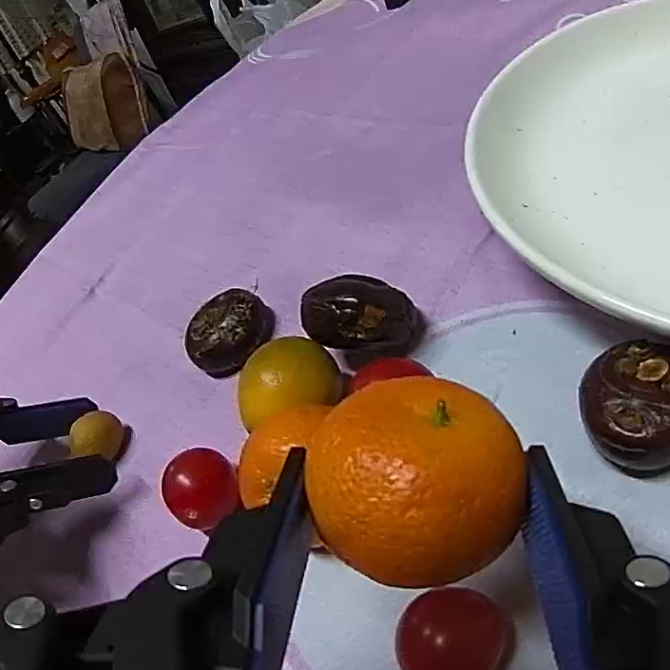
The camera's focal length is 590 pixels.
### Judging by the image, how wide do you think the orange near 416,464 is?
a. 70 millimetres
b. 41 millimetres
b

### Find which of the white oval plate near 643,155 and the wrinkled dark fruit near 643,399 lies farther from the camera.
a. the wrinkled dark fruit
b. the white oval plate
b

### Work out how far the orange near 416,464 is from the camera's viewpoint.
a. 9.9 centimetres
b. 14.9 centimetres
a

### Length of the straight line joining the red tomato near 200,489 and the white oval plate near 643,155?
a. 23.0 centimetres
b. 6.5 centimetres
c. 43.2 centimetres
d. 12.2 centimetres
a

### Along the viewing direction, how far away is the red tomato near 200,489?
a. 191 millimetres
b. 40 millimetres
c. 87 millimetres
a

